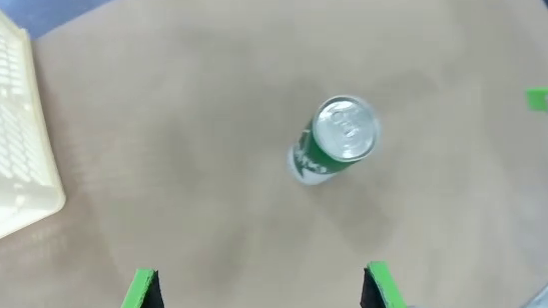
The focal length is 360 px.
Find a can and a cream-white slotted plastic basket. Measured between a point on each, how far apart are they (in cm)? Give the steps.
Can: pixel (341, 134), depth ≈ 26.8 cm
Cream-white slotted plastic basket: pixel (5, 186), depth ≈ 25.9 cm
Difference in the image plane ≈ 28.3 cm
Depth difference = 26.8 - 25.9 = 0.9 cm
Total distance = sqrt(difference in the image plane^2 + depth difference^2) = sqrt(28.3^2 + 0.9^2) = 28.3 cm
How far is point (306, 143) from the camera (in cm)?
29.9
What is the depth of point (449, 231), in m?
0.400
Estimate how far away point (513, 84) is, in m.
0.434
